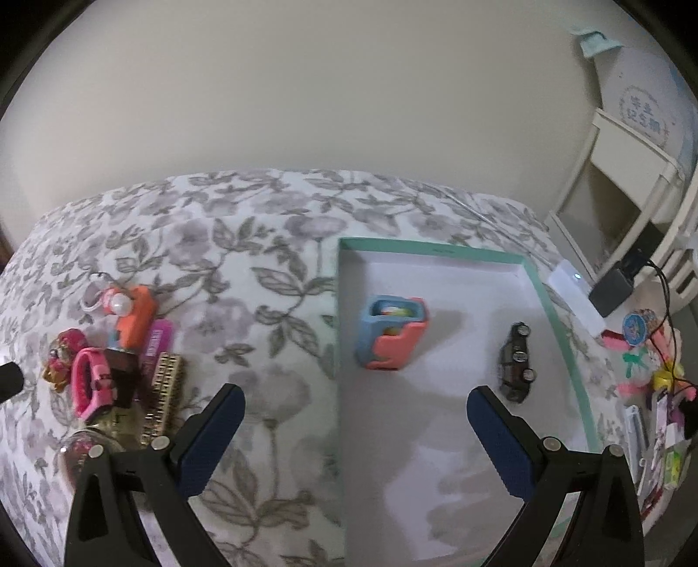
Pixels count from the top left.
Q: For this image, determine the depth of the blue-and-coral plastic case at pixel (x=391, y=334).
Options: 40 millimetres | 20 millimetres | 82 millimetres | 167 millimetres
A: 167 millimetres
Q: Can you tell how far the small black toy car at pixel (x=517, y=362) is from the camera?
Options: 191 millimetres | 350 millimetres
A: 191 millimetres
Q: What is the distance between the camera and point (x=251, y=349)?
Options: 583 millimetres | 351 millimetres | 211 millimetres
A: 211 millimetres
Q: Need to know if the teal-rimmed white tray at pixel (x=563, y=345) is further from the camera than point (x=289, y=214).
Options: No | Yes
A: No
